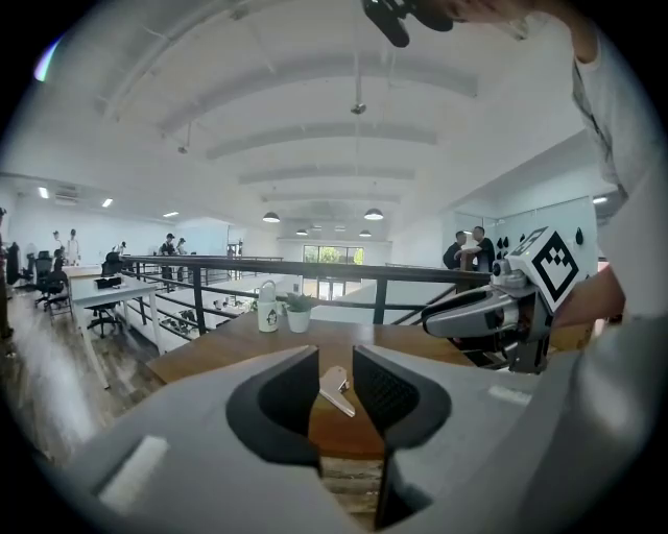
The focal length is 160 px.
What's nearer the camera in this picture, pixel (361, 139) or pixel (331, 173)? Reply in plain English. Of pixel (361, 139) and pixel (331, 173), the shallower in depth is pixel (361, 139).
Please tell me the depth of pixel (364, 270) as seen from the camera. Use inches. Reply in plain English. The camera is separated from pixel (364, 270) by 33.5 in.
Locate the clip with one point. (336, 388)
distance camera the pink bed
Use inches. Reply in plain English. There isn't a pink bed in this view.
